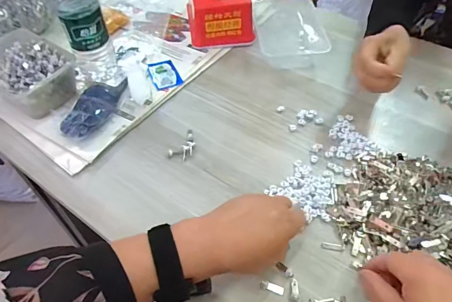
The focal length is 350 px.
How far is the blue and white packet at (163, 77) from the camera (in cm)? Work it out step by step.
Edges: (160, 61), (170, 89)
True span ≈ 4.9 cm
Apparent span = sqrt((170 - 160)^2 + (89 - 61)^2) = 30 px
Depth = focal length * true span / apparent span = 350 * 4.9 / 30 = 57.2 cm
